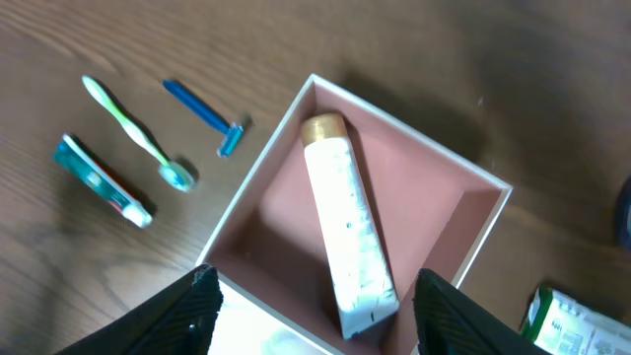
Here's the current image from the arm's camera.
The gold cap is located 24 centimeters from the end effector's fingertips.
